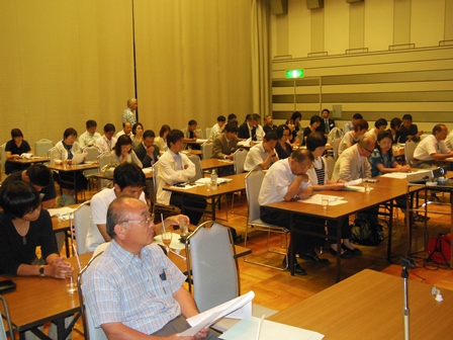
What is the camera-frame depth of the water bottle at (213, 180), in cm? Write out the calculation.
Opposite edges: (214, 169), (214, 189)
Real size across the line of sight ≈ 23.8 cm
Size in the image = 189 - 169 = 20 px
Focal length ≈ 510 px
Depth = focal length × real size / size in the image = 510 × 23.8 / 20 = 606.9 cm
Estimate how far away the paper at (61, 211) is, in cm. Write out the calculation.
Opposite edges: (49, 212), (75, 209)
Real size across the line of sight ≈ 23.5 cm
Size in the image = √((75 - 49)² + (212 - 209)²) = 26 px
Depth = focal length × real size / size in the image = 510 × 23.5 / 26 = 461.0 cm
